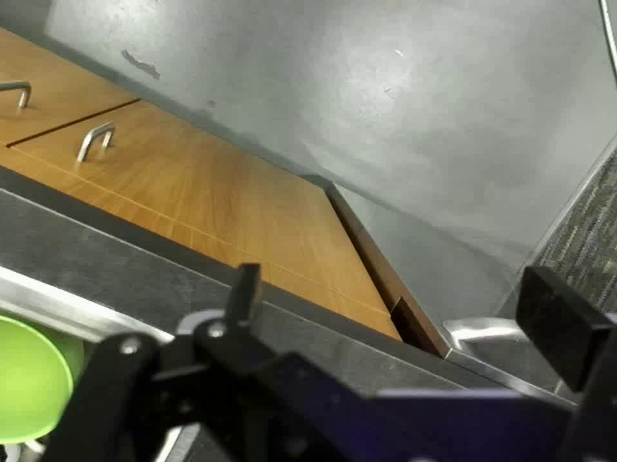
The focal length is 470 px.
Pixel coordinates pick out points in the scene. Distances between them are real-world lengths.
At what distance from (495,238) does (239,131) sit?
0.756 m

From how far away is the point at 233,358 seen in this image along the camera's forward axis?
0.338 ft

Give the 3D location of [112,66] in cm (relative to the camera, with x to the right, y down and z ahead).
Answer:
(-43.7, -36.8, 104.8)

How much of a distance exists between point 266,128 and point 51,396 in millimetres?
796

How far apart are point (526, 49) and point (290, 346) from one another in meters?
1.073

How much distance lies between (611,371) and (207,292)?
0.980ft

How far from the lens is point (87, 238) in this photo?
1.098 ft

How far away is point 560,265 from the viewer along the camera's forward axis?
1.365 m

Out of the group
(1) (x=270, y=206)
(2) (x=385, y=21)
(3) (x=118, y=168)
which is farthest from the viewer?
(2) (x=385, y=21)

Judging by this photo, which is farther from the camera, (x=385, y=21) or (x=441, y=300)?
(x=441, y=300)

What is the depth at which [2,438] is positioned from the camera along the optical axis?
43.8cm

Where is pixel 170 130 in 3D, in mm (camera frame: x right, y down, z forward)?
(-251, -183, 855)

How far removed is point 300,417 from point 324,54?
1.095 m

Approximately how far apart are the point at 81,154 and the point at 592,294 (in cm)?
138.9

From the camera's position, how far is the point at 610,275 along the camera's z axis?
133.9cm

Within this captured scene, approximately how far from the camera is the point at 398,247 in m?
1.262

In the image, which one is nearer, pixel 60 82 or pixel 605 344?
pixel 605 344

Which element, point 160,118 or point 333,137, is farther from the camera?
point 333,137

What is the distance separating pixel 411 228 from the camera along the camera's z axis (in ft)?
4.116

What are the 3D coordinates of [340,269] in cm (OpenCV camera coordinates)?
(4.1, 5.0, 61.2)

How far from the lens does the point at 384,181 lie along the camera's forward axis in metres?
1.204

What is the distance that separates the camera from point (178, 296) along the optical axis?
357mm

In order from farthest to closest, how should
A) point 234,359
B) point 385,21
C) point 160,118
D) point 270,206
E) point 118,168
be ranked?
point 385,21
point 160,118
point 270,206
point 118,168
point 234,359
